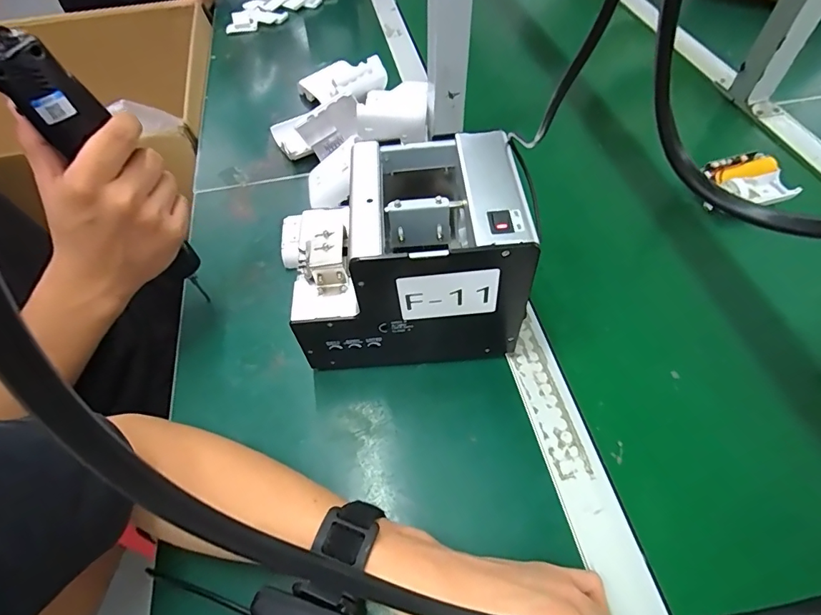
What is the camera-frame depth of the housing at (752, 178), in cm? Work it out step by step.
Opposite edges: (710, 161), (794, 197)
True size across the line of sight ~ 10.3 cm
Size in pixels = sqrt((794 - 710)**2 + (197 - 161)**2) = 91 px
Focal length ~ 450 px
Depth = focal length * true size / size in pixels = 450 * 10.3 / 91 = 50.9 cm
